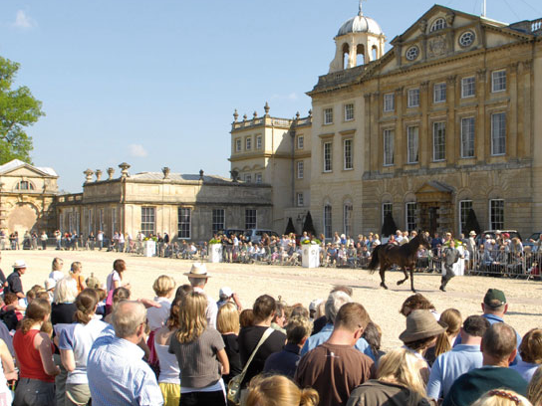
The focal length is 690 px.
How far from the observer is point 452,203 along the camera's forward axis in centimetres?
3668

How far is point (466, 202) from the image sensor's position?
36.2 meters

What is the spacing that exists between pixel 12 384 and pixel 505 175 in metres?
30.5

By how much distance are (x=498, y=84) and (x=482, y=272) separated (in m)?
13.5

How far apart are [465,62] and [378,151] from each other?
25.9 feet

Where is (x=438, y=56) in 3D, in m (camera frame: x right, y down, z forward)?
(9.40, -8.22, 38.01)

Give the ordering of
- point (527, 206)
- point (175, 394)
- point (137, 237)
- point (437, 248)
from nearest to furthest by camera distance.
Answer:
point (175, 394)
point (437, 248)
point (527, 206)
point (137, 237)

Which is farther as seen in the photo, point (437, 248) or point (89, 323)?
point (437, 248)

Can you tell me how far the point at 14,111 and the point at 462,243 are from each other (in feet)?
142

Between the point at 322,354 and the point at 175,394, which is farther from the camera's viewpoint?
the point at 175,394

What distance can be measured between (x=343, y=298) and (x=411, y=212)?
112ft

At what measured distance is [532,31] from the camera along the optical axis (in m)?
33.6

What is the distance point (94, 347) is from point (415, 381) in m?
2.19

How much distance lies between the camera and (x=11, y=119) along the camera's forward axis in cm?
5775

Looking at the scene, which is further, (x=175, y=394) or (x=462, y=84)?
(x=462, y=84)

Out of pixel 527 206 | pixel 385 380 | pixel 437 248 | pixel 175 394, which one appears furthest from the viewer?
pixel 527 206

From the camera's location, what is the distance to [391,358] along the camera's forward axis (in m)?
3.84

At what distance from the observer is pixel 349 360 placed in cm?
428

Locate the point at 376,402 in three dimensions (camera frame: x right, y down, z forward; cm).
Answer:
(56, 107, 365)

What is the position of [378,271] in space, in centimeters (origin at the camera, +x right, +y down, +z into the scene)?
(461, 293, 2924)

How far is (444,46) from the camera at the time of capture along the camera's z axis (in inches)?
1481

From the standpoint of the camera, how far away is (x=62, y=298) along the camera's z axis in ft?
24.8

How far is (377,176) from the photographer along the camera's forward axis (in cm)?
4158
